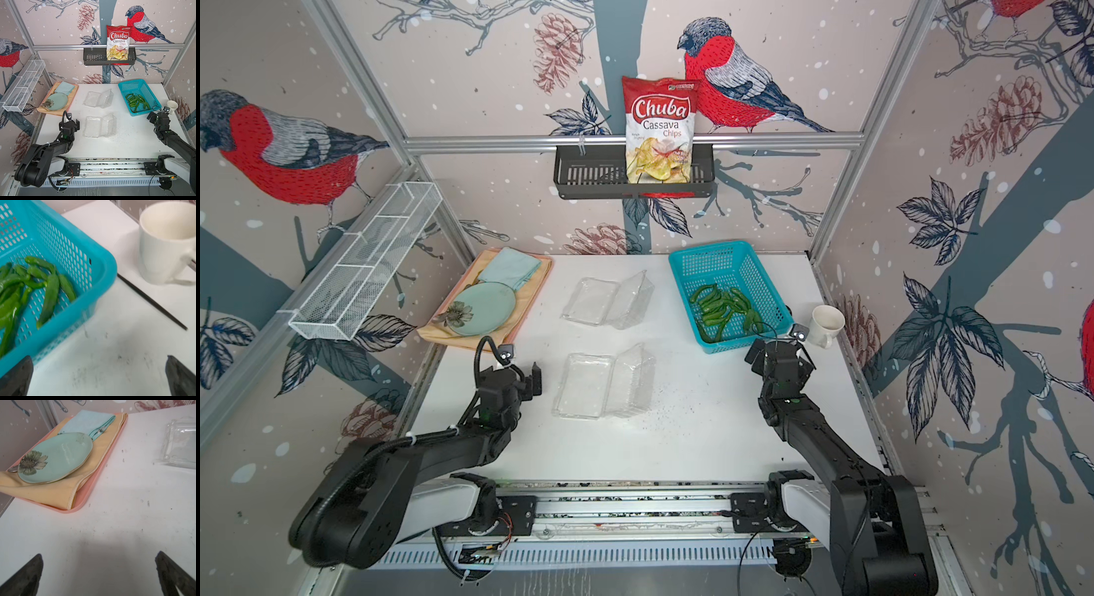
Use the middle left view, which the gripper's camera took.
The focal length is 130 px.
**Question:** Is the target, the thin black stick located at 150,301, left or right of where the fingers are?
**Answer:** right

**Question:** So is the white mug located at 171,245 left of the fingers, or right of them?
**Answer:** right

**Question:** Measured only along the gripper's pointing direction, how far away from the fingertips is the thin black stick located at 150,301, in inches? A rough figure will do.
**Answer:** 5

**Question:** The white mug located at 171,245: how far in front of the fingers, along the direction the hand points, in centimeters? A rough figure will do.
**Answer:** 9

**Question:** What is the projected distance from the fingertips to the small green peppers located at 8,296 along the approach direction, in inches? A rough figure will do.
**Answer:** 6

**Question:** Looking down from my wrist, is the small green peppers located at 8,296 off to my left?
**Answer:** Yes.

